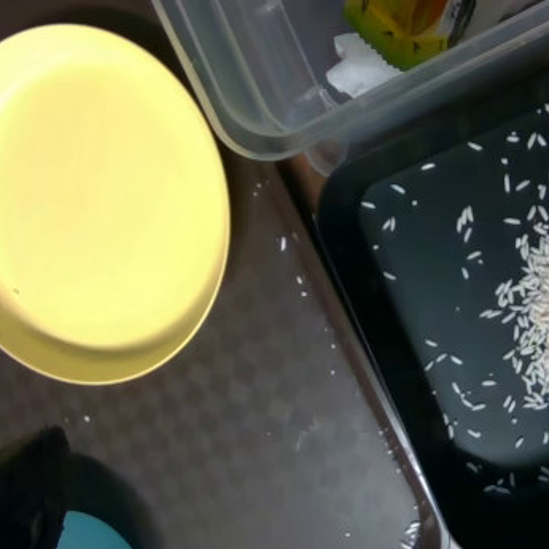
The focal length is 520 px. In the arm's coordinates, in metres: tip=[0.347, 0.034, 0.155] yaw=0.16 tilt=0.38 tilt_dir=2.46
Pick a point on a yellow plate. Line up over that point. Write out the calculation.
Yellow plate: pixel (78, 198)
Spot straight below the gripper: (407, 309)
Error right in the picture ~ -0.181 m
Error up in the picture ~ 0.053 m
Picture right, in the arm's axes = (cos(yaw), sin(yaw)) = (cos(0.16), sin(0.16)) = (0.987, 0.159)
Picture up, in the arm's axes = (-sin(yaw), cos(yaw)) = (-0.159, 0.987)
Move = error right * picture right + error up * picture up = -0.181 * (0.987, 0.159) + 0.053 * (-0.159, 0.987) = (-0.187, 0.024) m
Target = tip + move = (0.347, 0.034) + (-0.187, 0.024) = (0.160, 0.058) m
Length of the move = sqrt((-0.187)**2 + 0.024**2) = 0.189 m
Already lined up (within 0.02 m)? 0.189 >= 0.02, so no
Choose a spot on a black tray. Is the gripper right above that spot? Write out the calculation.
Black tray: pixel (521, 530)
Spot straight below the gripper: (407, 309)
Error right in the picture ~ 0.058 m
Error up in the picture ~ -0.104 m
Picture right, in the arm's axes = (cos(yaw), sin(yaw)) = (cos(0.16), sin(0.16)) = (0.987, 0.159)
Picture up, in the arm's axes = (-sin(yaw), cos(yaw)) = (-0.159, 0.987)
Move = error right * picture right + error up * picture up = 0.058 * (0.987, 0.159) + (-0.104) * (-0.159, 0.987) = (0.074, -0.093) m
Target = tip + move = (0.347, 0.034) + (0.074, -0.093) = (0.421, -0.059) m
Length of the move = sqrt(0.074**2 + (-0.093)**2) = 0.119 m
Lined up (within 0.02 m)? 0.119 >= 0.02, so no
